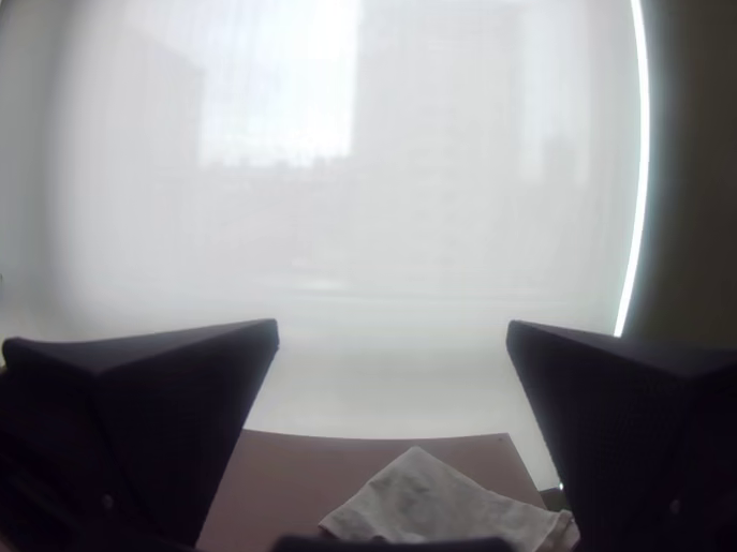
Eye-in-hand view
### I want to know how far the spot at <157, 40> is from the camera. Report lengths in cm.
55.5 cm

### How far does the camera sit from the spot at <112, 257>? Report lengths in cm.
67.2 cm

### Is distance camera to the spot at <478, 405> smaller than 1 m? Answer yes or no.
yes

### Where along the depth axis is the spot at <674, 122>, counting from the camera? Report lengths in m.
0.525 m

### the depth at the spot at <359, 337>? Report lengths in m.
0.709 m

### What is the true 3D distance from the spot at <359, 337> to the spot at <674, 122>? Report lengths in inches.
31.7 in

